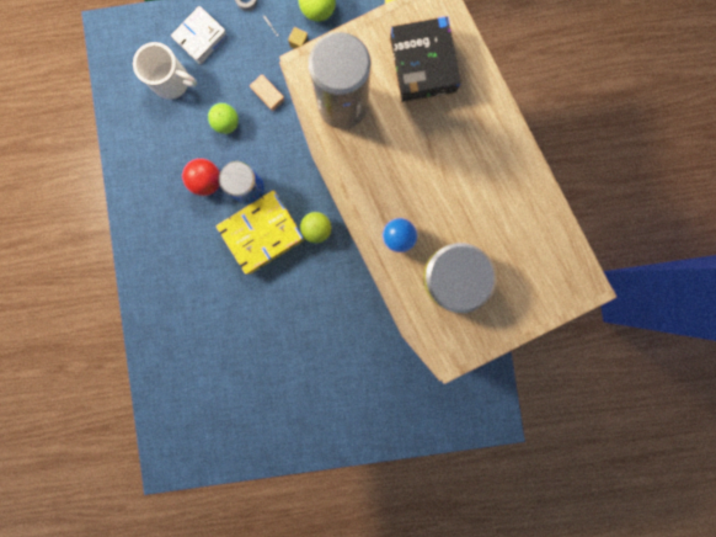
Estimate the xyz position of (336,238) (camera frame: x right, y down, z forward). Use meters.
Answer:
(-0.049, -0.068, 1.076)

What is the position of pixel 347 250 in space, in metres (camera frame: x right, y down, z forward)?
(-0.024, -0.040, 1.076)

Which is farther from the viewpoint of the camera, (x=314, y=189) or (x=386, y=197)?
(x=314, y=189)

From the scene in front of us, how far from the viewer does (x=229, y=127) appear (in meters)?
1.04

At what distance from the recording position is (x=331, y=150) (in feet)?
2.00

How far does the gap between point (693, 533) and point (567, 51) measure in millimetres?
1950

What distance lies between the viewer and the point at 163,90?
1034 millimetres

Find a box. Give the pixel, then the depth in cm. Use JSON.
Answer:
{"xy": [425, 58], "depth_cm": 58.4}

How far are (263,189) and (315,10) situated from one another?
404mm

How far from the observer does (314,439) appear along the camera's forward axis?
1064 mm

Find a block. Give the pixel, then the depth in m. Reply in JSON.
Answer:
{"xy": [267, 92], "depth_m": 1.062}

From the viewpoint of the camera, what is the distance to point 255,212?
1029 millimetres

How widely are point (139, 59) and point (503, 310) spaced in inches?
36.46

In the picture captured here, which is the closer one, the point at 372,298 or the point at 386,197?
the point at 386,197

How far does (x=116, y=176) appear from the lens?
1.08 meters

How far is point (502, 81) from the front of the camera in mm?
613

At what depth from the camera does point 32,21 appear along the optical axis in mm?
1883

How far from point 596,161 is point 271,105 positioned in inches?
55.32

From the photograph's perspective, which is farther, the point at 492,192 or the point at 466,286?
the point at 492,192
